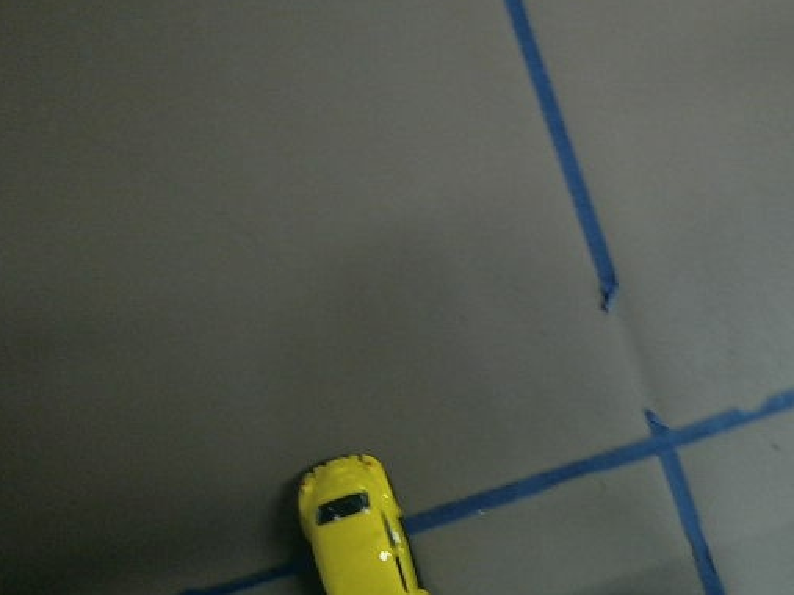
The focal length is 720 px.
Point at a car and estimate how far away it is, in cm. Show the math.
Pixel: (348, 509)
Opposite edges: (322, 578), (409, 553)
Size in pixels = sqrt((409 - 322)**2 + (578 - 553)**2) = 91 px
Physical size ~ 4.2 cm
Distance from the camera = focal length * physical size / size in pixels = 720 * 4.2 / 91 = 33.2 cm
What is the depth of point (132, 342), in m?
0.37
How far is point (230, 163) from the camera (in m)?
0.38
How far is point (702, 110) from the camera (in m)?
0.40
